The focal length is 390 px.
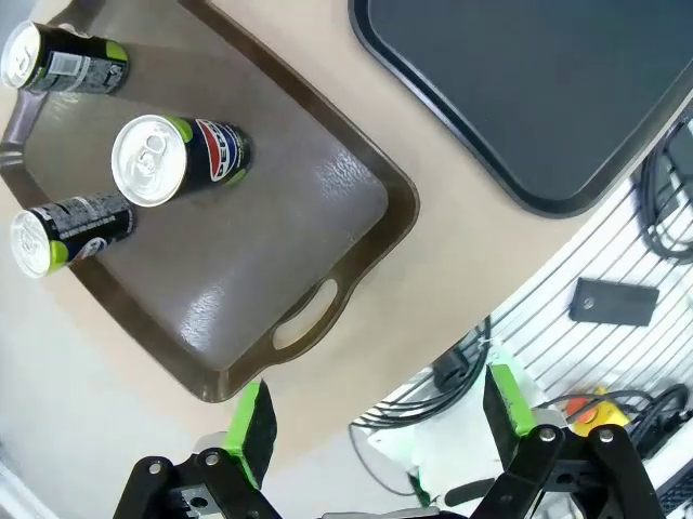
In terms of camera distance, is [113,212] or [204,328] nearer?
[113,212]

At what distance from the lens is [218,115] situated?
0.292 m

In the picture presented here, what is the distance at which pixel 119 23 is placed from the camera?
0.263 m

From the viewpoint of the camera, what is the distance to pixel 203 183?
0.225 m

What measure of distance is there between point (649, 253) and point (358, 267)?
442mm

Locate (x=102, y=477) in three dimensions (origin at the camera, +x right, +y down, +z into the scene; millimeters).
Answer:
(-399, 314, 472)

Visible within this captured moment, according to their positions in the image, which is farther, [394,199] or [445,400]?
[445,400]

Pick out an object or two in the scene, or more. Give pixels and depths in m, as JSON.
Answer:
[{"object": "cans", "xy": [178, 161], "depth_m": 0.191}]

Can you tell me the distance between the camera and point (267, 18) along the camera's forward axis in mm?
265

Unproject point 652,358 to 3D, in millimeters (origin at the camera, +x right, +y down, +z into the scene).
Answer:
(492, 130, 505)

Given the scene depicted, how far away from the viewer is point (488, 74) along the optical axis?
26.7 cm

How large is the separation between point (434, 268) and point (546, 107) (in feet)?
0.551

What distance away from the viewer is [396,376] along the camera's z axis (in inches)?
14.56

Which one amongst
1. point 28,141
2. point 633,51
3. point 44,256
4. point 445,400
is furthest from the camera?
point 445,400

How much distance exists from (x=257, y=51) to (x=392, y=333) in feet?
0.886

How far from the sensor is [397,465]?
1.714 feet

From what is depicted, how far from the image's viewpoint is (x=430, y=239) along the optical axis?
320mm

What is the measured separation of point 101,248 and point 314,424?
273 millimetres
